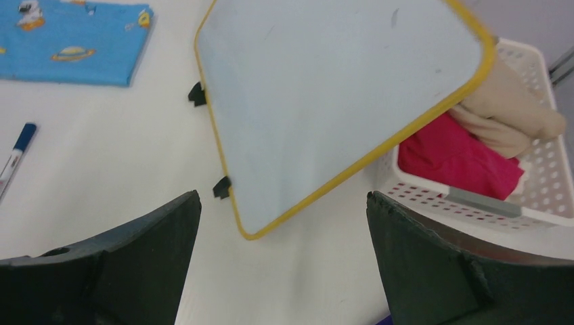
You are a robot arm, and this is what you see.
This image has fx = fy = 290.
The along-axis distance from the fingertips to the small blue cap at (28, 130) works out to 19.5 centimeters.
The side offset from the fingertips to the small blue cap at (28, 130) works out to 34.0 centimeters to the left.
Only counting the approach direction, the white yellow-rimmed whiteboard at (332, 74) is forward of the fingertip plane by 13.2 centimeters.
The off-center distance of the white yellow-rimmed whiteboard from the gripper centerline is 4.1 centimeters to the right.
The small black clip at (196, 96) lies ahead of the gripper tips, along the gripper axis, by 25.9 centimeters.
The horizontal offset in the image from the tool tip to the small black clip at (196, 96) is 12.7 centimeters to the left.
